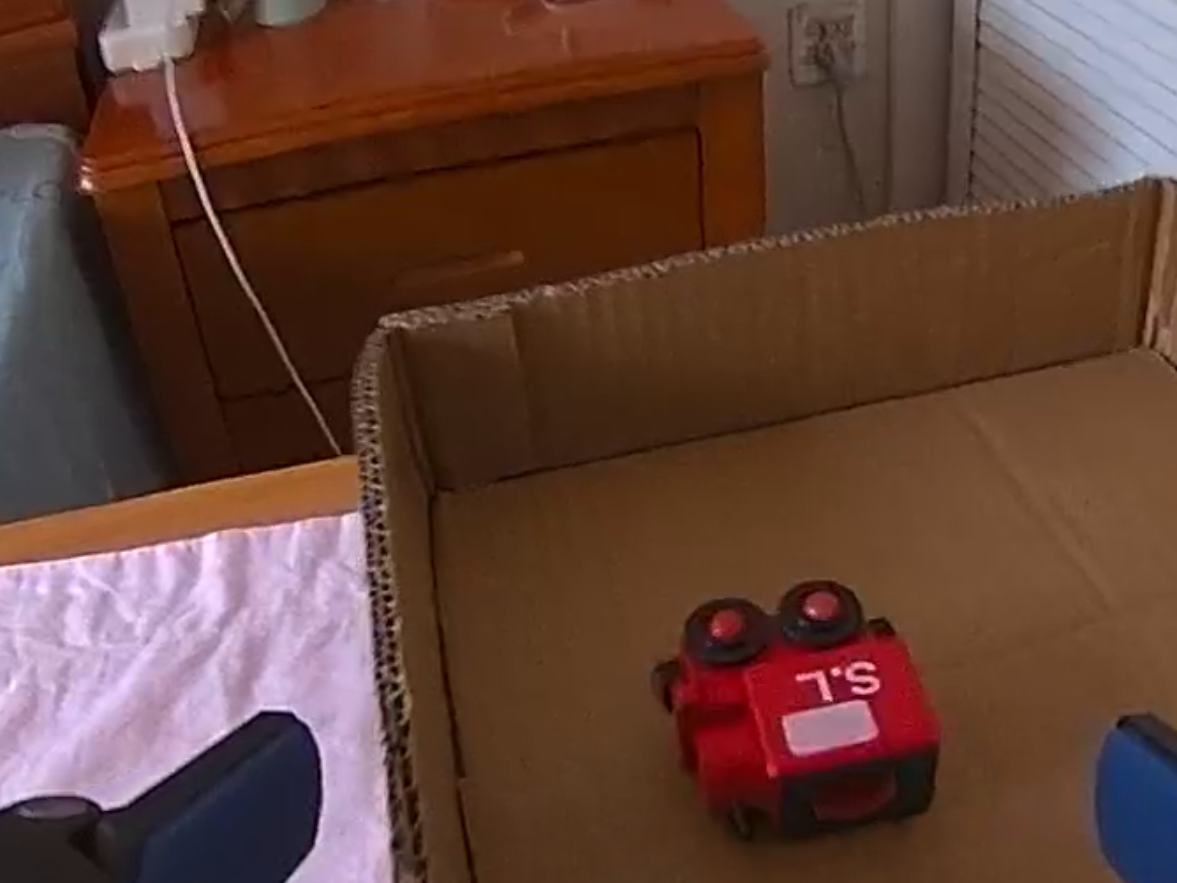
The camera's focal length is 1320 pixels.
If the robot kept only the left half of the image, would the part of the cardboard box at (1110, 464) still be visible?
Answer:
no
Which way, right or left, should the view swing so the shot moves off the red toy car at (807, 727) and onto the wooden nightstand at (483, 138)?
Answer:
left
If a pan meant to centre the pink cloth at (92, 670) went the right way but far too far, which edge of the view would the pink cloth at (92, 670) drift toward, left or right?
Answer:
right
A robot computes the horizontal offset from the red toy car at (807, 727) to the wooden nightstand at (483, 138) in image pixels, with x increasing rightward. Is that offset negative or positive?
Answer:
negative
If you stood in front of the camera, facing it, which way, left or right, would you turn your head to look straight at the pink cloth at (92, 670)?
Answer:
right
With pixel rows counted downward from the top edge, which has the larger row number, the wooden nightstand at (483, 138) or the red toy car at (807, 727)?
Answer:
the red toy car
